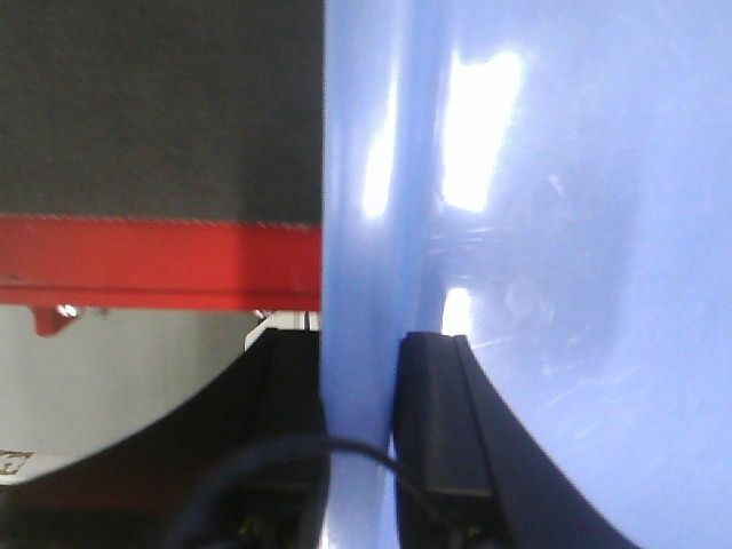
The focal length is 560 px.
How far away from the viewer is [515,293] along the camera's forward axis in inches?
6.69

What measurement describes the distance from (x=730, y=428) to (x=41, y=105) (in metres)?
0.27

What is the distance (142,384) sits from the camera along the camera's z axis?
1.29 meters

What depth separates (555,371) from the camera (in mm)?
184

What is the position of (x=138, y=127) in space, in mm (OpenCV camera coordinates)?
(-88, -50, 233)

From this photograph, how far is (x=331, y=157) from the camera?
0.314ft

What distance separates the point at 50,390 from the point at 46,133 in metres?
1.26

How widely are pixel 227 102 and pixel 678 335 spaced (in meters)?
0.18

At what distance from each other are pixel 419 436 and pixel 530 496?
18mm

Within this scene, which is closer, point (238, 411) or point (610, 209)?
point (238, 411)

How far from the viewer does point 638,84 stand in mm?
151

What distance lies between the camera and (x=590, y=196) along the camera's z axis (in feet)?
0.51

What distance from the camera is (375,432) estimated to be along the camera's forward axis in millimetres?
97

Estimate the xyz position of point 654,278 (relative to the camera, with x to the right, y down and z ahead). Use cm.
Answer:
(9.1, 0.9, 17.1)

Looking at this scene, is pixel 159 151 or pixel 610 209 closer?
pixel 610 209

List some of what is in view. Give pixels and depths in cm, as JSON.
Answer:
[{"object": "red beam", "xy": [160, 263], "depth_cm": 24.2}]

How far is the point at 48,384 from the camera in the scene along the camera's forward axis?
4.257ft

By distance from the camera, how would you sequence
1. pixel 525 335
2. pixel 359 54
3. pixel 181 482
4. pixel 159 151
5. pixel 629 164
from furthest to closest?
pixel 159 151, pixel 525 335, pixel 629 164, pixel 359 54, pixel 181 482
